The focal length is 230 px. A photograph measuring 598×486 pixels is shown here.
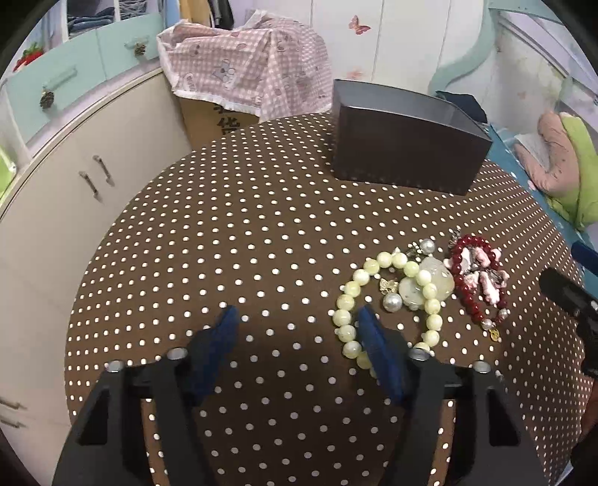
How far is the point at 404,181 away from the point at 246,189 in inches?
5.49

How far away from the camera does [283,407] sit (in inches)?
3.84

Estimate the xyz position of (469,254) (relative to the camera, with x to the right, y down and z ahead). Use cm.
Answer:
(12.5, 0.3, 13.8)

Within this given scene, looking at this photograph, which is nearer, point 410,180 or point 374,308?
point 374,308

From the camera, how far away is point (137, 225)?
167 mm

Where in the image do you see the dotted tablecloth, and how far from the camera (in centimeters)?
(224, 243), 15.5 centimeters

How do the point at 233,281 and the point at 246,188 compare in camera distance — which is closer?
the point at 233,281

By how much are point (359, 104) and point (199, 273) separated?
0.753ft

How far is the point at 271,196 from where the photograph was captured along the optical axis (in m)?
0.182

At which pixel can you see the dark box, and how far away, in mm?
(403, 146), 158 mm

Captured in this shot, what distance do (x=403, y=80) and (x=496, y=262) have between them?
1.529 meters

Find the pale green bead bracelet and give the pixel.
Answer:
[388, 299]

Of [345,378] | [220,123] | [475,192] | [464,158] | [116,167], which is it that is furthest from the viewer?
[220,123]

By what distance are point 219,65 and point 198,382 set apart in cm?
89.3

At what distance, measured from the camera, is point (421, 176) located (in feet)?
0.590

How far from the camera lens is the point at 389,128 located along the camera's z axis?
5.79 inches

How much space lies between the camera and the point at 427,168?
171mm

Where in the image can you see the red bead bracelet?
(478,280)

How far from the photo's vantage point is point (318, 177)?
196mm

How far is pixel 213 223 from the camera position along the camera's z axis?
0.166m

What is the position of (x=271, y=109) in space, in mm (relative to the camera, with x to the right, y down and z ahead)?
(-91, -456, 646)
